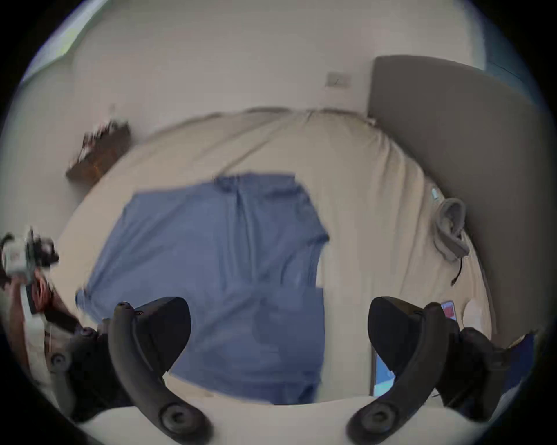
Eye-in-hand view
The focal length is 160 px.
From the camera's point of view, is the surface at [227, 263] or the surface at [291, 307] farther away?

the surface at [227, 263]

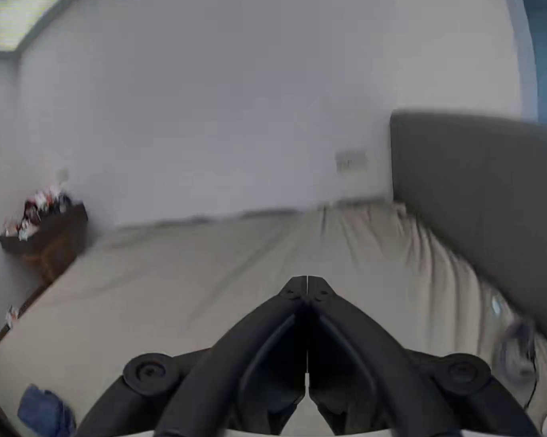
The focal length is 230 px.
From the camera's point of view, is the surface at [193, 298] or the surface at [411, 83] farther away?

the surface at [411, 83]

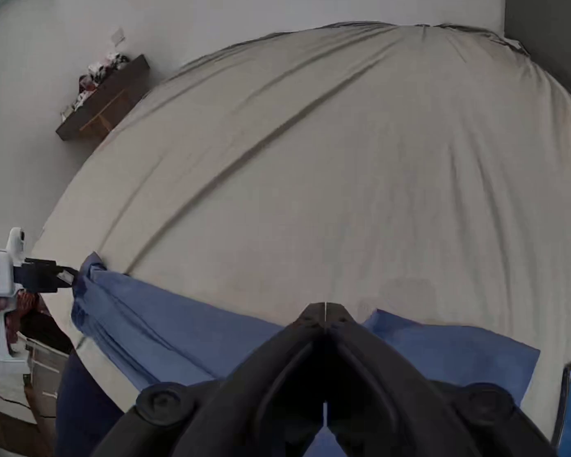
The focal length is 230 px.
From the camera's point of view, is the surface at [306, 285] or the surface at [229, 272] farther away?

the surface at [229, 272]

